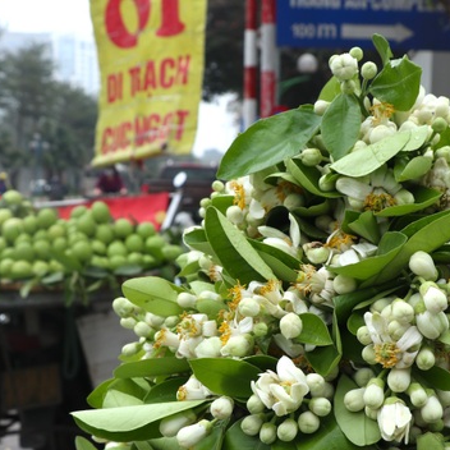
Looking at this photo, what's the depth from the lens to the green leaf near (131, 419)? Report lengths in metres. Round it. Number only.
0.74
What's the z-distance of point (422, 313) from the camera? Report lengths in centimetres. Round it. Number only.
72
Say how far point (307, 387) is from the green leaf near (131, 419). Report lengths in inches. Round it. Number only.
5
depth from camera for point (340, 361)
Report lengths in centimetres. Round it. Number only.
74
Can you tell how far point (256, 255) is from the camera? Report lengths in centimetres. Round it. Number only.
75
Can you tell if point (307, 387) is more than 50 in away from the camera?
no
